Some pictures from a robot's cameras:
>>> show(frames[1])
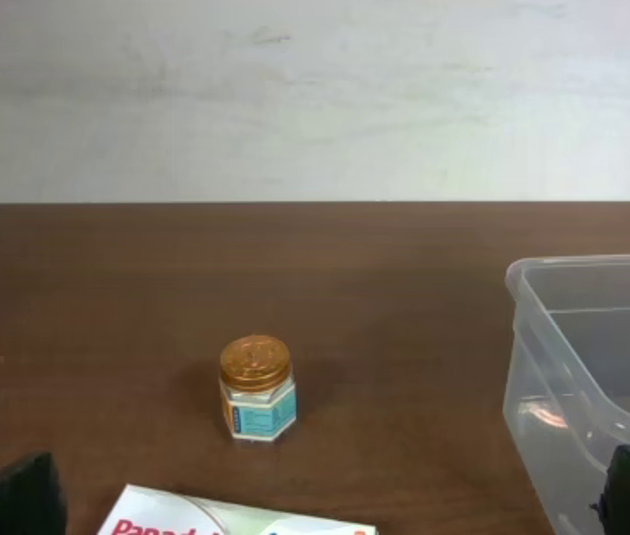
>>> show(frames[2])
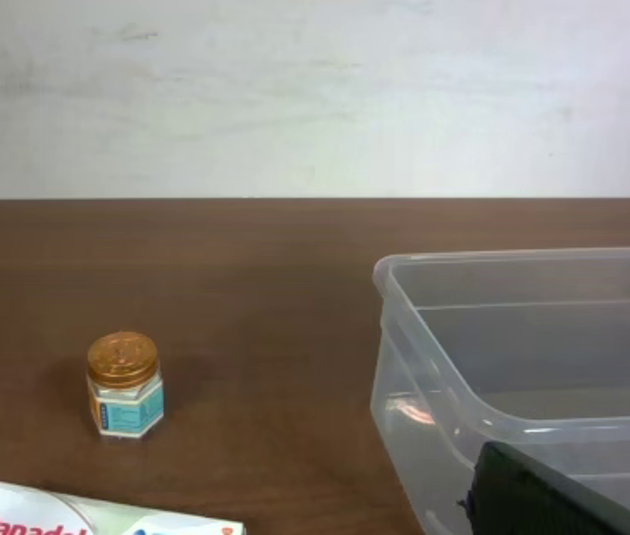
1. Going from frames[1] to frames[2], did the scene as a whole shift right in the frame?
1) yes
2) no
2
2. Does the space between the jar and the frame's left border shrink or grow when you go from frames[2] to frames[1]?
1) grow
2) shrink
1
